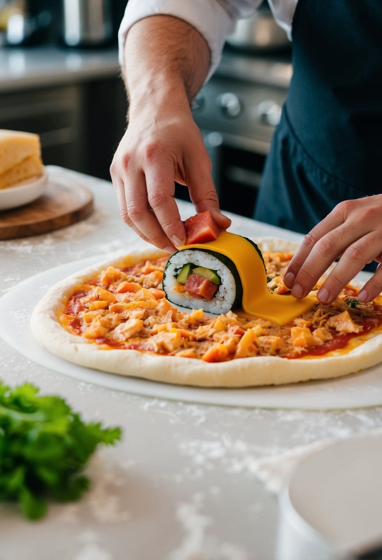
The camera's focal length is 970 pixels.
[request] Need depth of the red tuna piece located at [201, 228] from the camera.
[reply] 82.5 centimetres
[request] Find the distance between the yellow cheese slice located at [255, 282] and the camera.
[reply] 84.3 centimetres
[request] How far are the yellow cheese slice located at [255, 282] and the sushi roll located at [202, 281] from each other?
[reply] 4.7 centimetres
